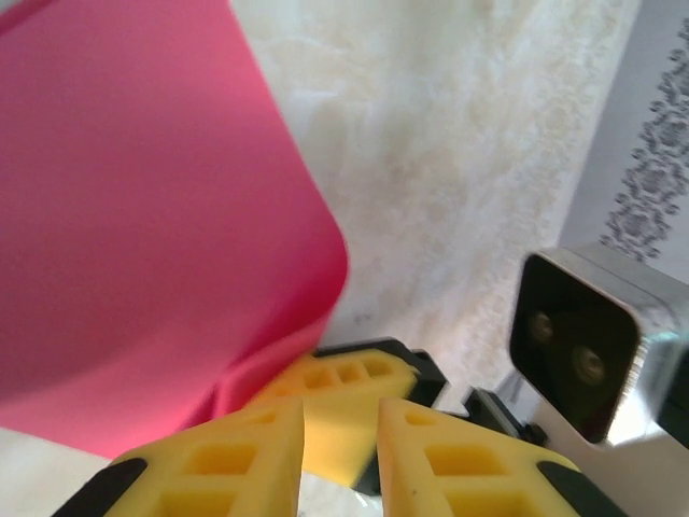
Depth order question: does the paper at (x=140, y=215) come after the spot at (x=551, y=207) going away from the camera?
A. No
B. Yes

A.

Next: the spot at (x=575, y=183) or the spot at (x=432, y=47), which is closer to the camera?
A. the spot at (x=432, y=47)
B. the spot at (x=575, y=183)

A.

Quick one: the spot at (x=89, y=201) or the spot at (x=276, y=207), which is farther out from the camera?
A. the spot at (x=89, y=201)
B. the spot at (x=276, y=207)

B.

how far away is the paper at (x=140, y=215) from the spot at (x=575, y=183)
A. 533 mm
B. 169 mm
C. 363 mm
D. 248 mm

A.

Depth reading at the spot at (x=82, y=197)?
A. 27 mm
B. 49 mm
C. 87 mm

C.

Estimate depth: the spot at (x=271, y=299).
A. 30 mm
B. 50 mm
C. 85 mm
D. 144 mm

D.

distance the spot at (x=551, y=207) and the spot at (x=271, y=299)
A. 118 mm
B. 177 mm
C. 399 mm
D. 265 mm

C.

